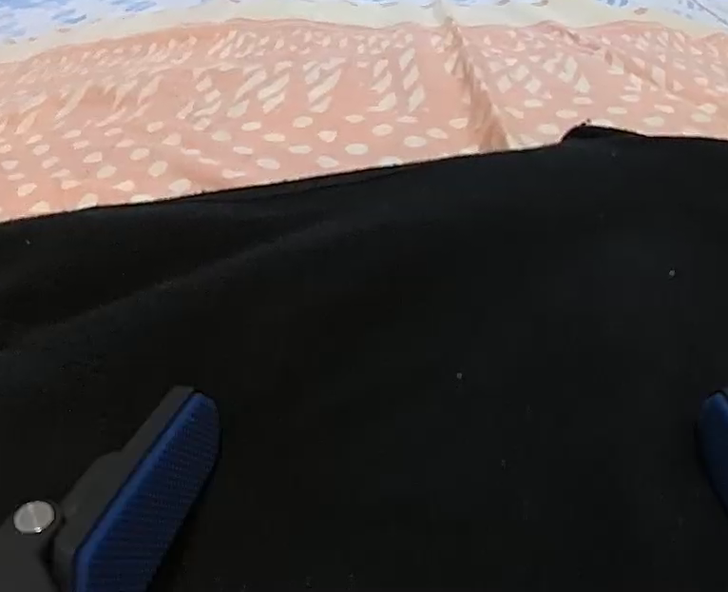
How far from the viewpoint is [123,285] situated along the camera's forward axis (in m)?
0.152

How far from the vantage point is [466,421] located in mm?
122

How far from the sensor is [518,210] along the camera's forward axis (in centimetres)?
15.0

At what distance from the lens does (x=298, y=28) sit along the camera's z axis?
0.375m

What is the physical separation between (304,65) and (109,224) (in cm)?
19.6

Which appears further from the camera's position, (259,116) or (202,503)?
(259,116)

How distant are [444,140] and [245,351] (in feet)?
0.469

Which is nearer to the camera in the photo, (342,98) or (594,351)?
(594,351)

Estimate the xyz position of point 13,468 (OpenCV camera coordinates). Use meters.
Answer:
(-0.083, 0.042, 0.116)

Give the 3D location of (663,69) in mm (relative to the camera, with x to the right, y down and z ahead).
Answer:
(173, -131, 290)

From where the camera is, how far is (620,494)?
0.106m

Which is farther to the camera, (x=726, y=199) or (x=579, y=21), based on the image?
(x=579, y=21)

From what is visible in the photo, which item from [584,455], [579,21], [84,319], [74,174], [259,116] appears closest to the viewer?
[584,455]

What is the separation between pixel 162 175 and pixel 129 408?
0.415 feet

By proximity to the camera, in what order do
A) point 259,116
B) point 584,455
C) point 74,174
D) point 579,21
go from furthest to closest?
point 579,21 → point 259,116 → point 74,174 → point 584,455

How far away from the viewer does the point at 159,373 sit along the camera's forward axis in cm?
12.9

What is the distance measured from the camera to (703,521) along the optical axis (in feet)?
0.316

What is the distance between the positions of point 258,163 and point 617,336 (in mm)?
158

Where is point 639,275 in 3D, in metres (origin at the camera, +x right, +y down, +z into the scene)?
(0.069, -0.004, 0.136)

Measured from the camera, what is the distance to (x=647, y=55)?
0.315 meters

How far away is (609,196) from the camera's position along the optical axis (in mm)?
154

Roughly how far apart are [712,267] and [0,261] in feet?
0.670
